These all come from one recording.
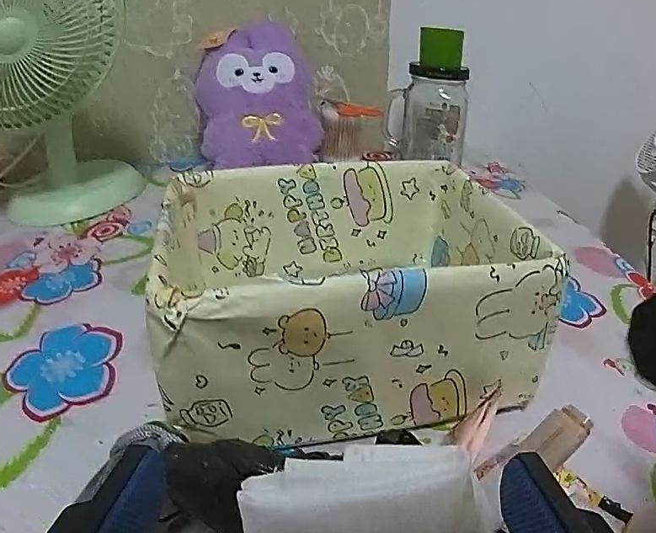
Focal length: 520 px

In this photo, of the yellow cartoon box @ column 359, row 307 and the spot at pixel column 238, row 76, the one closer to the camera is the yellow cartoon box @ column 359, row 307.
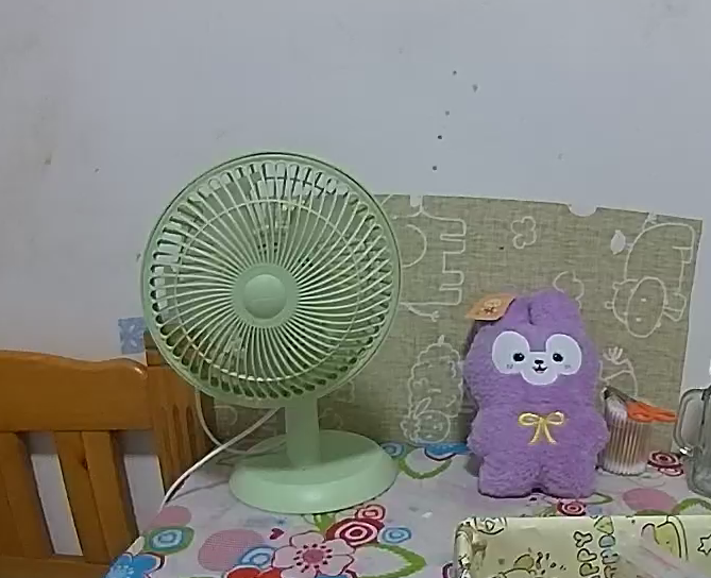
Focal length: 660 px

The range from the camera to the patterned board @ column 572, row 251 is 70 cm.
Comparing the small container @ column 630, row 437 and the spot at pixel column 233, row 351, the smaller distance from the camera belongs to the spot at pixel column 233, row 351.
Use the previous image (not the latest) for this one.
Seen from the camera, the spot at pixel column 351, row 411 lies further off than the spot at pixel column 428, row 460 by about 10 cm.
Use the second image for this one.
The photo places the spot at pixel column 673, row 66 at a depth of 65 cm.
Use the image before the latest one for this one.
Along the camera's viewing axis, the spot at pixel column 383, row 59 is 67 cm out.
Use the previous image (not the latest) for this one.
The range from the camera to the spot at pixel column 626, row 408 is 27 cm.
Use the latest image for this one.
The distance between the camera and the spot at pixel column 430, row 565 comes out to 48 cm.
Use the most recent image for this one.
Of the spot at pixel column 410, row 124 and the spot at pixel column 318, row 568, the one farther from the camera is the spot at pixel column 410, row 124.
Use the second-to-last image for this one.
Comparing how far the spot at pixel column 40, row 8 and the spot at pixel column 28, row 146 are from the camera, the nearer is the spot at pixel column 40, row 8.
